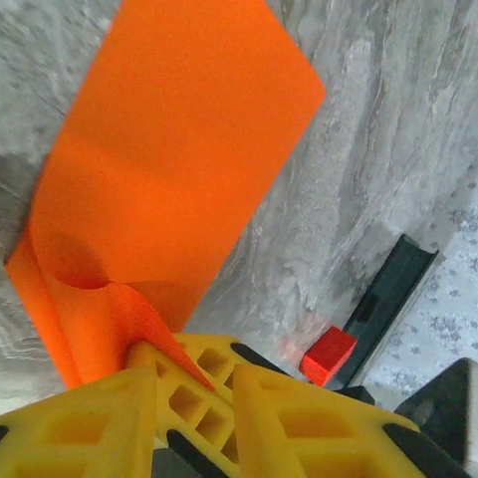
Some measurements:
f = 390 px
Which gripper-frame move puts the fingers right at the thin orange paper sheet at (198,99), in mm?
The fingertips will meet the thin orange paper sheet after a gripper-frame move of 1 millimeter right, 59 millimeters up and 55 millimeters forward.
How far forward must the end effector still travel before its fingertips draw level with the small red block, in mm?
The along-axis distance from the fingertips to the small red block works out to 251 millimeters.
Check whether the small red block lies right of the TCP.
Yes
